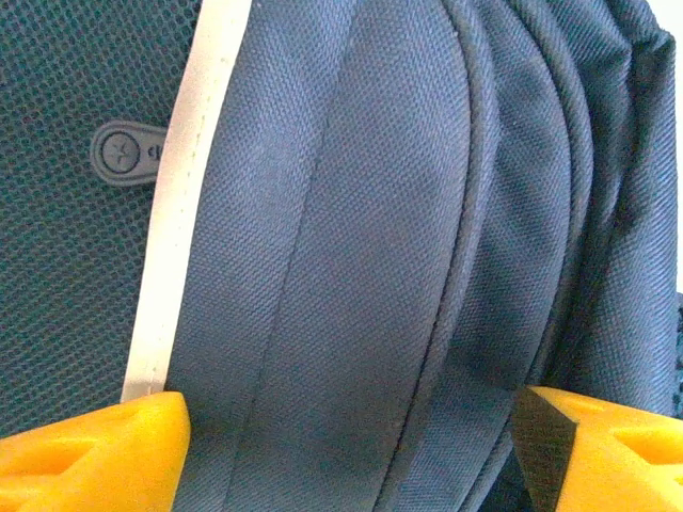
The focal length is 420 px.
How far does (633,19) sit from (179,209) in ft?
0.35

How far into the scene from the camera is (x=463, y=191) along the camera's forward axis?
0.09 metres

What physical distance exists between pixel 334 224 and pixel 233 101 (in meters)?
0.03

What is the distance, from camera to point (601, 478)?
0.207 ft

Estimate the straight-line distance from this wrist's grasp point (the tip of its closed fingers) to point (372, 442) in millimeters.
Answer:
11

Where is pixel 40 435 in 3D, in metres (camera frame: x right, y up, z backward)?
(-0.052, -0.031, -0.070)

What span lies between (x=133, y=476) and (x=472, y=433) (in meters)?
0.08

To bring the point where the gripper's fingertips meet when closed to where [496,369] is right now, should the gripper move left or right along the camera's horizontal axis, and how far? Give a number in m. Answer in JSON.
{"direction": "right", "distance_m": 0.035}

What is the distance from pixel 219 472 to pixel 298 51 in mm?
94

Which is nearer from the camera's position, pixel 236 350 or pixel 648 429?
pixel 648 429

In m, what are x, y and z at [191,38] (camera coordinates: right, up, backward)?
(-0.030, 0.043, -0.081)

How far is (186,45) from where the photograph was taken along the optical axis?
8.2 centimetres

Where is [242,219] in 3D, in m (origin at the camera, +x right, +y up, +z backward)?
(-0.021, 0.008, -0.084)

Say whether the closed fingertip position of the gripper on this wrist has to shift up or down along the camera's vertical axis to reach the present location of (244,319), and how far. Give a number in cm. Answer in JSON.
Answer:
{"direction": "up", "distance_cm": 2.1}

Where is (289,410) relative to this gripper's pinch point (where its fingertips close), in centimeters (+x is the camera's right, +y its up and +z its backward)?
(-1.4, -0.1, -0.1)

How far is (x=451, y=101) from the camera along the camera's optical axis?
0.277ft

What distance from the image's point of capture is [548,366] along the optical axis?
3.98 inches

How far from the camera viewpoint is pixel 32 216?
89mm

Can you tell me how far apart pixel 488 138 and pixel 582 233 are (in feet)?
0.11

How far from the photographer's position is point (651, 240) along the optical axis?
8.9 cm

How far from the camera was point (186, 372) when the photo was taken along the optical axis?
9.1 centimetres

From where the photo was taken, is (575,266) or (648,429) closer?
(648,429)

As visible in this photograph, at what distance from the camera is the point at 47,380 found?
0.310 feet

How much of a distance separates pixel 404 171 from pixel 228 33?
4.3 cm
